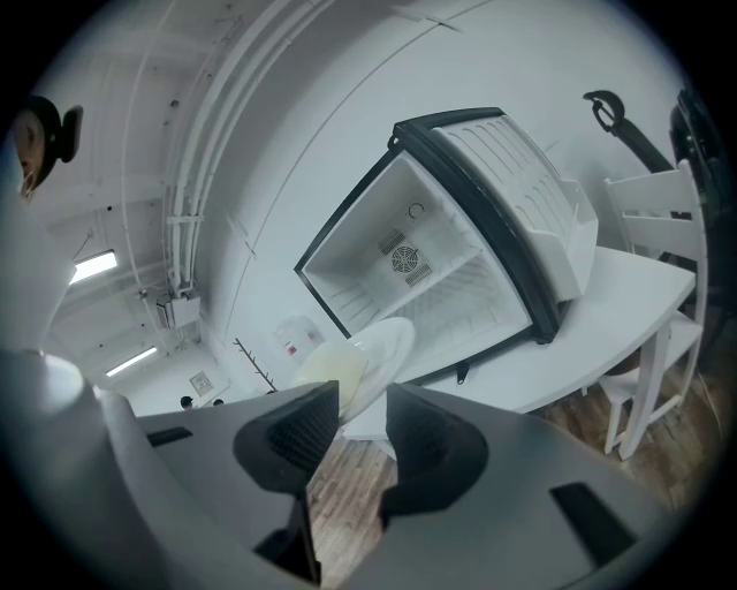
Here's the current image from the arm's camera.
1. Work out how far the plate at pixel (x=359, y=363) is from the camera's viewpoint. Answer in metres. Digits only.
0.147
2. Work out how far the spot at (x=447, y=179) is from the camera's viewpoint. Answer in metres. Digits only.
0.227
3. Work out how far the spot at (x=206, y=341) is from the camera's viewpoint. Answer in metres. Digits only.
3.590
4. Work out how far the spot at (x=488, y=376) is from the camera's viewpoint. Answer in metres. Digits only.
0.295
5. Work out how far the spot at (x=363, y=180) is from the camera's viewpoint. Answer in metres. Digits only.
0.308
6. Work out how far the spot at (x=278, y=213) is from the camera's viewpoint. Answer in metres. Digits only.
1.262
